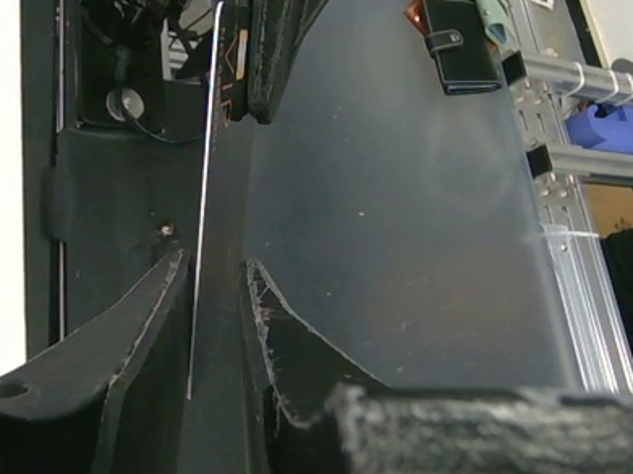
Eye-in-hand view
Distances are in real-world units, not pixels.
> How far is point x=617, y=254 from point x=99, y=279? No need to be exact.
approx. 0.93 m
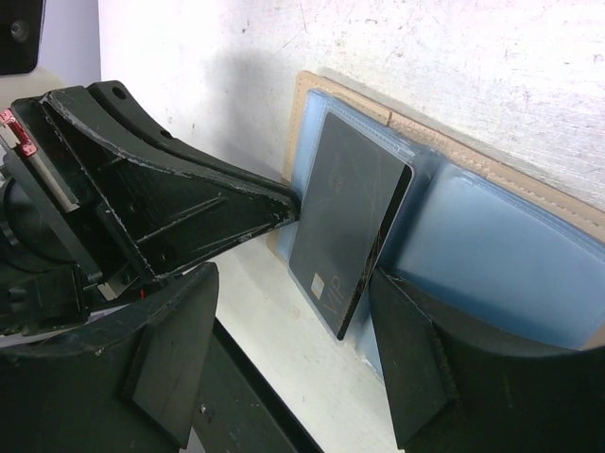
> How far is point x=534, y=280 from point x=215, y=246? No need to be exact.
approx. 0.14 m
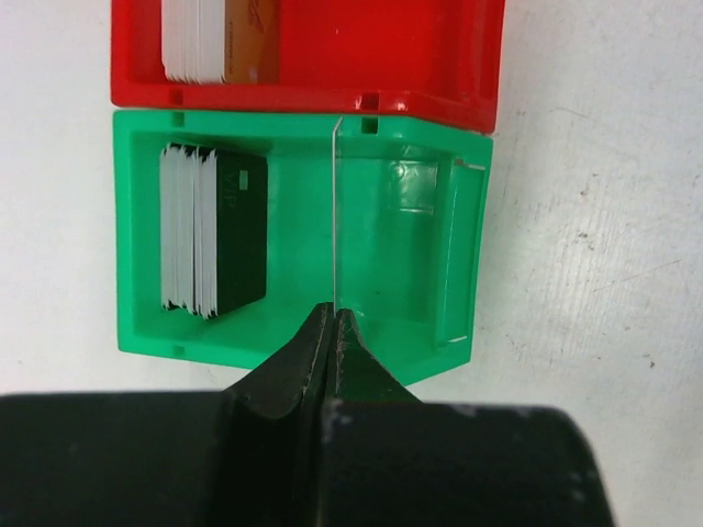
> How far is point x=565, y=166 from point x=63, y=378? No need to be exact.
approx. 0.39 m
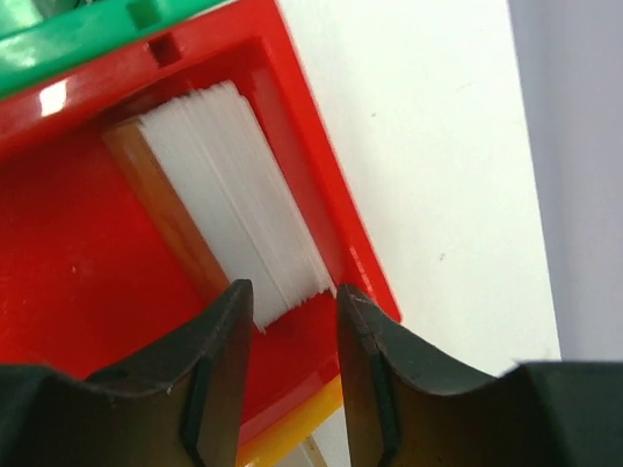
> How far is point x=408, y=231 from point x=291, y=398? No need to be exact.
approx. 0.14 m
